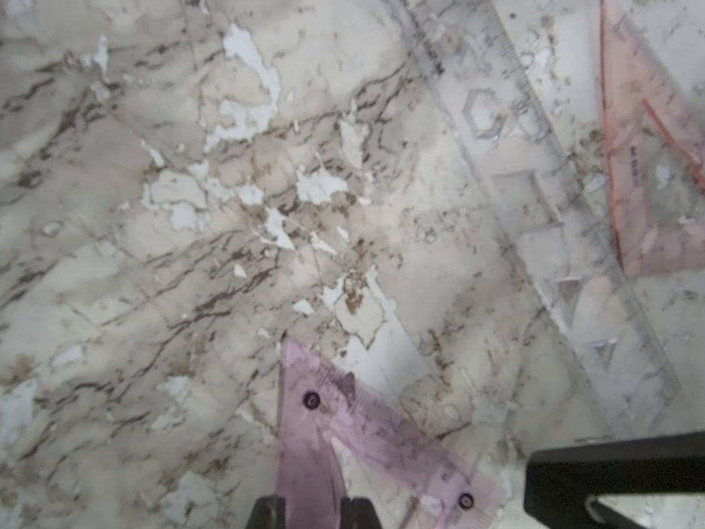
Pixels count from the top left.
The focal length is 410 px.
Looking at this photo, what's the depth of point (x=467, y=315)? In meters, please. 0.111m
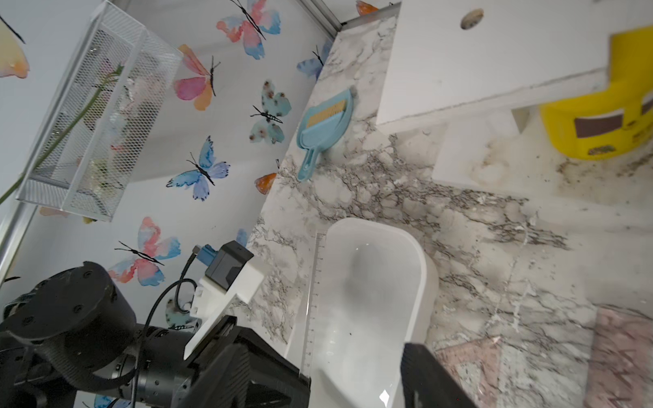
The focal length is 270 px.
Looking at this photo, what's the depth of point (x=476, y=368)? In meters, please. 0.280m
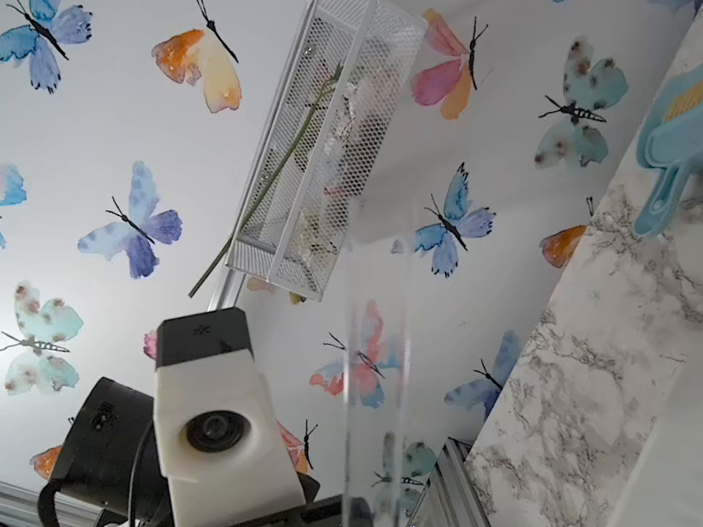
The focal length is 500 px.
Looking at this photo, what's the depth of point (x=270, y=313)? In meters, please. 0.684m
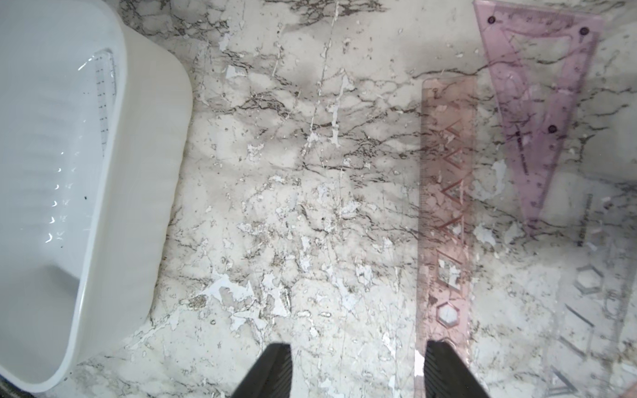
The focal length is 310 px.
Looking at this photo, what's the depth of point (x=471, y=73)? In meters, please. 0.171m
